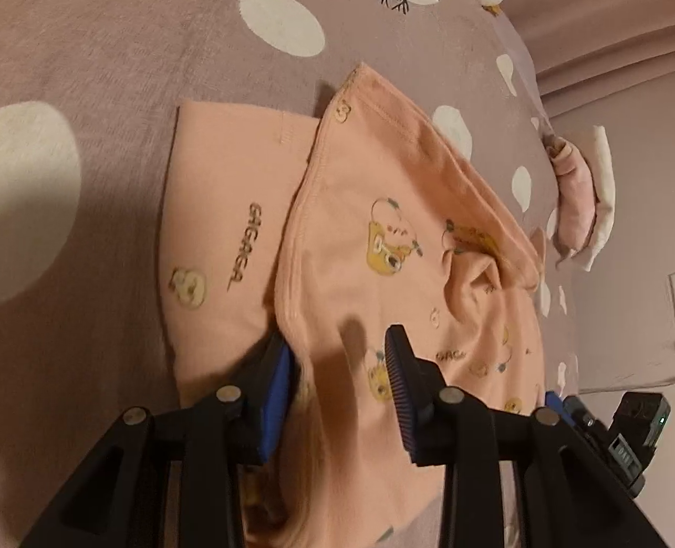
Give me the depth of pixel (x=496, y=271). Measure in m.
0.222 m
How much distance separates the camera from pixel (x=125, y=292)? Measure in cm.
8.6 cm
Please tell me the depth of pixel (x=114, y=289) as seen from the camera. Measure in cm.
8.3 cm
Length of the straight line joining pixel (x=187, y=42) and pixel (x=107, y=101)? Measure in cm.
5.3 cm
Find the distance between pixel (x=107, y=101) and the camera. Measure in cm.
8.5 cm
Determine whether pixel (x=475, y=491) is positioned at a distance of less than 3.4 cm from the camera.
no
